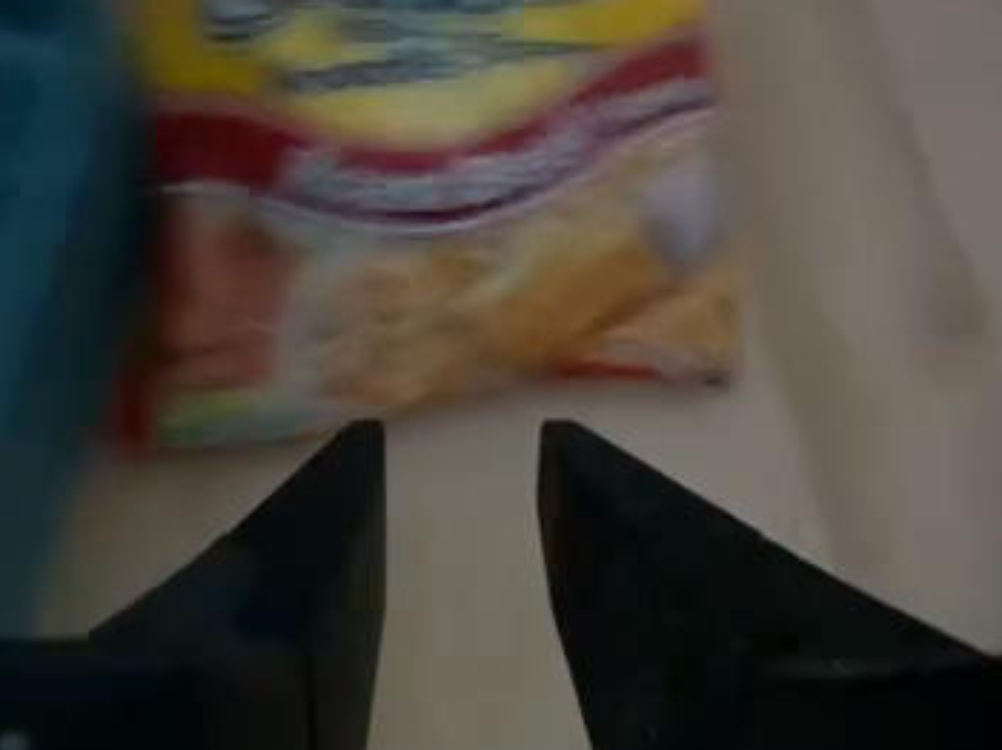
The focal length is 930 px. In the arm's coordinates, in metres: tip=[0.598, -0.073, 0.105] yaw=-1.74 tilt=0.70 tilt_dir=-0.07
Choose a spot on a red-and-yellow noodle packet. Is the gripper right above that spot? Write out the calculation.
Red-and-yellow noodle packet: pixel (430, 158)
Where the gripper would land: (482, 548)
Gap right in the image ≈ -0.008 m
Gap up in the image ≈ 0.085 m
Image right, in the arm's axes = (cos(yaw), sin(yaw)) = (cos(-1.74), sin(-1.74)) = (-0.168, -0.986)
Image up, in the arm's axes = (-sin(yaw), cos(yaw)) = (0.986, -0.168)
Move = gap right × image right + gap up × image up = -0.008 × (-0.168, -0.986) + 0.085 × (0.986, -0.168) = (0.085, -0.006) m
New position = tip + move = (0.598, -0.073) + (0.085, -0.006) = (0.683, -0.079) m
Distance to move = √(0.085² + (-0.006)²) = 0.085 m
Lined up (within 0.02 m)? 0.085 ≥ 0.02, so no
